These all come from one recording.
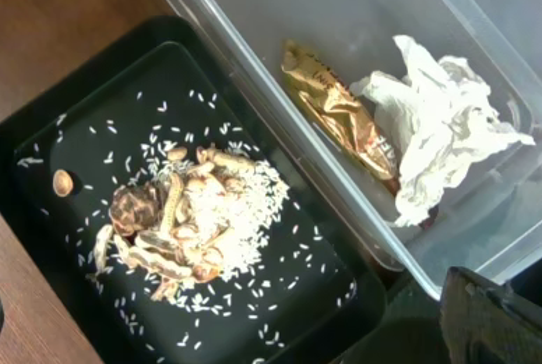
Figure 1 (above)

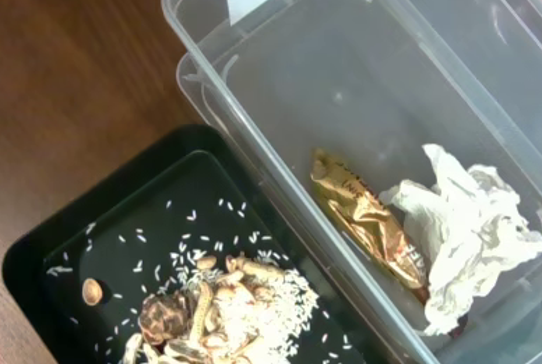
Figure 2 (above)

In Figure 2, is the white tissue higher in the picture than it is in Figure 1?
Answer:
No.
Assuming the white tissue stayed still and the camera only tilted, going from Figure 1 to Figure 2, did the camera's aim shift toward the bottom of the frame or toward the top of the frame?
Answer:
Toward the top of the frame.
